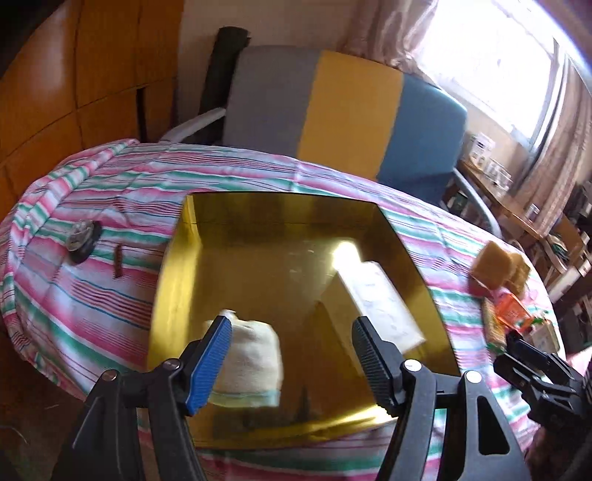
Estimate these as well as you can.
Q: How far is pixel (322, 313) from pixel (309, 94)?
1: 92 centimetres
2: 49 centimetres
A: 1
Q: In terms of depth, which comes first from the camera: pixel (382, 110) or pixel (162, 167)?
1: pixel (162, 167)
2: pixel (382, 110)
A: 1
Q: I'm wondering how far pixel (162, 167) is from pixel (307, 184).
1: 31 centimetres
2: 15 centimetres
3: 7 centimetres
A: 1
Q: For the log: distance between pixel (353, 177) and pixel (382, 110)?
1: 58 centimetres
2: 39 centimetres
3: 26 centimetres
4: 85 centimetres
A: 1
